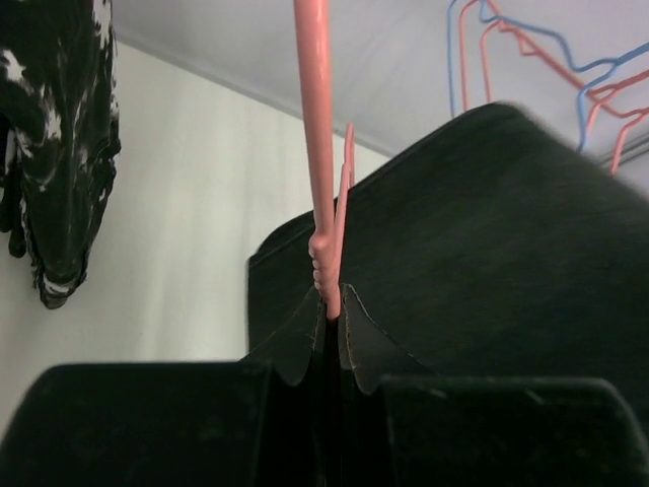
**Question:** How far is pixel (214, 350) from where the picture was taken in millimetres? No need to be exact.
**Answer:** About 465 millimetres

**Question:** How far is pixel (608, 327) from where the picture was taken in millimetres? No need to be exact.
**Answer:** About 157 millimetres

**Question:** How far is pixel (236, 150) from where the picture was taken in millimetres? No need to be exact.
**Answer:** About 598 millimetres

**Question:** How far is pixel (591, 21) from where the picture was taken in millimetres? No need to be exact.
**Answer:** About 588 millimetres

